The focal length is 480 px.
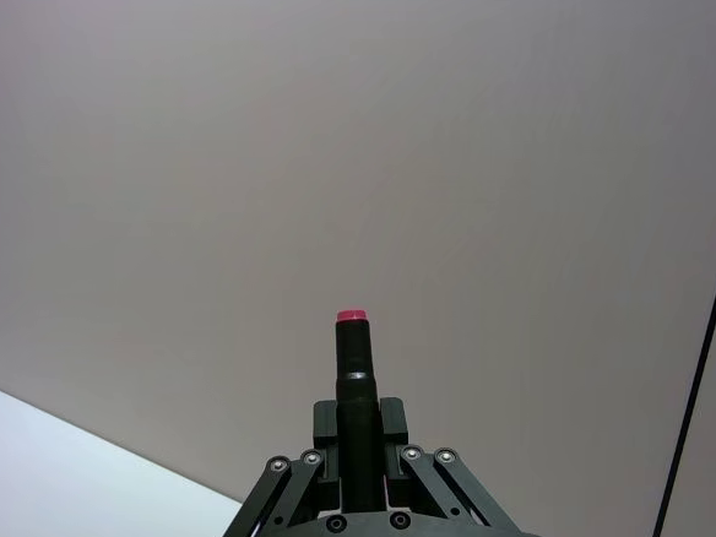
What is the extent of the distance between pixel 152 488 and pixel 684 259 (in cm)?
50.6

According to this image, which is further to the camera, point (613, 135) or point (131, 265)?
point (131, 265)

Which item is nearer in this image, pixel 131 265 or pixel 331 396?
pixel 331 396

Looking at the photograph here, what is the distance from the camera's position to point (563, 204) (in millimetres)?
345

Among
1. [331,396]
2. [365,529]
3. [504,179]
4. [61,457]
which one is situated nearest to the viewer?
[365,529]

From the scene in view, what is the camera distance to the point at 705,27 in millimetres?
303

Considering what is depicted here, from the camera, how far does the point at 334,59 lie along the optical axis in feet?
1.348

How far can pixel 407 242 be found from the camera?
1.301 ft

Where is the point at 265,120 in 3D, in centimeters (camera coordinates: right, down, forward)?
(-8.6, -13.7, 44.4)

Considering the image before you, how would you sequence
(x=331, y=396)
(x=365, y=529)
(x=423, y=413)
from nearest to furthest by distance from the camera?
(x=365, y=529) → (x=423, y=413) → (x=331, y=396)

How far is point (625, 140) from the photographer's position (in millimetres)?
326

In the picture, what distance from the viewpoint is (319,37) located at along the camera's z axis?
414 millimetres

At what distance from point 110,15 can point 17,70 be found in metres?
0.170

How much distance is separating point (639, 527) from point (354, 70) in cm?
40.7

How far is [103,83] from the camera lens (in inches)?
20.49

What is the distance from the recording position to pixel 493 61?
35.7 cm

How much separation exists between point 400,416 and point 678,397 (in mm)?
268

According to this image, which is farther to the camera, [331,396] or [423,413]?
[331,396]

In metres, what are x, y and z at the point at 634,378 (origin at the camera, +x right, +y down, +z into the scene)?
(0.191, 0.076, 0.335)

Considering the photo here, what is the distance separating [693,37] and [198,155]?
410 mm

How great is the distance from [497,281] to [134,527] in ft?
1.256

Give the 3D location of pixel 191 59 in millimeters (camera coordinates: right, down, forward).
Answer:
(-164, -206, 470)

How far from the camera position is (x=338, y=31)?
40.6cm
